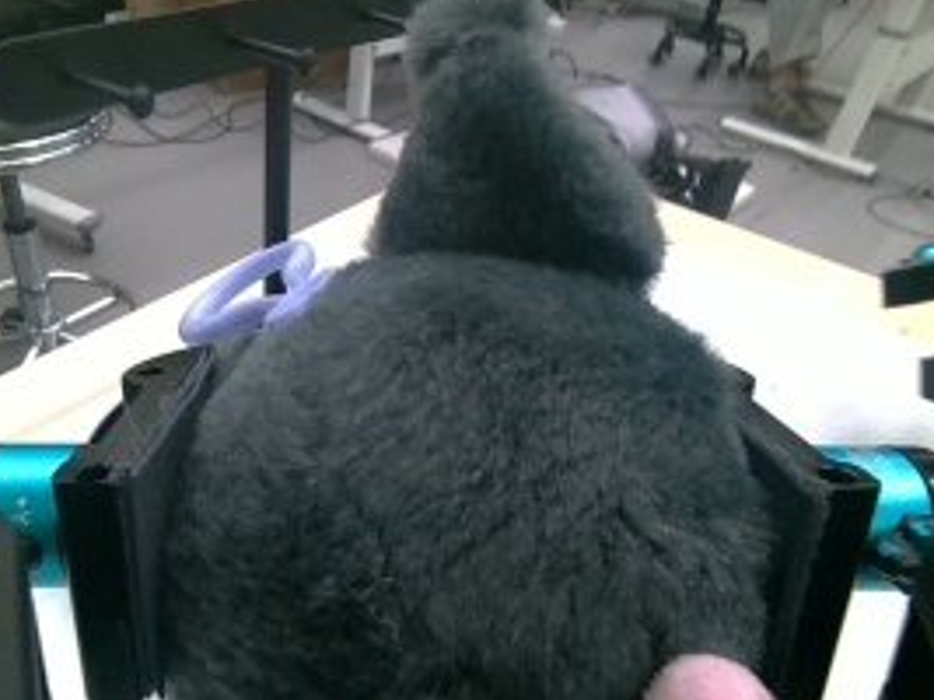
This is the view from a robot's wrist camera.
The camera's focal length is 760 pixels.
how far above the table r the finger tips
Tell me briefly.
The fingertips are 18.7 cm off the table.

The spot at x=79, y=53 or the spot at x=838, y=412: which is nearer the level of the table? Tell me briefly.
The one that's lower is the spot at x=838, y=412.

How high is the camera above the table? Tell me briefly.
The lens's height over the table is 26.5 cm.

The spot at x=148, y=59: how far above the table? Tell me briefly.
Measured up from the table, the spot at x=148, y=59 is at 18.7 cm.

